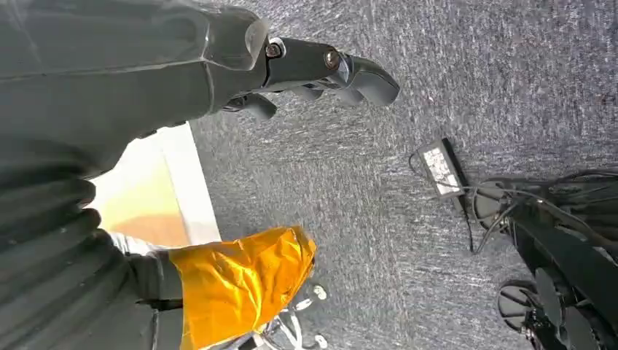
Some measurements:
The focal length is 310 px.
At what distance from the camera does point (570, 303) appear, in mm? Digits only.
268

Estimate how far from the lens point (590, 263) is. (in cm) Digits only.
28.5

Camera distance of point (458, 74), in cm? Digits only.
52.3

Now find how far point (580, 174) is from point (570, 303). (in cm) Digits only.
25.9

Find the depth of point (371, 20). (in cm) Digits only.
60.1

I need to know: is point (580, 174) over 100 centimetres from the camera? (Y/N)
N.

